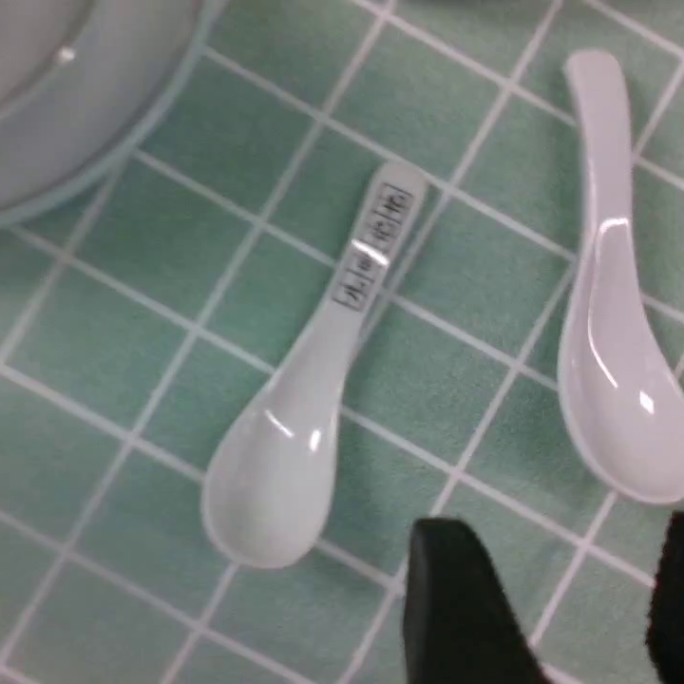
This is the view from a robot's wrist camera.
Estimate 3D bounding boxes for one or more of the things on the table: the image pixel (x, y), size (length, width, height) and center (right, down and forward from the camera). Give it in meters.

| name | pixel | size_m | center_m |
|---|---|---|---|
| white ceramic spoon | [268, 491] | [0.130, 0.036, 0.025] | [-0.007, 0.003, 0.263] |

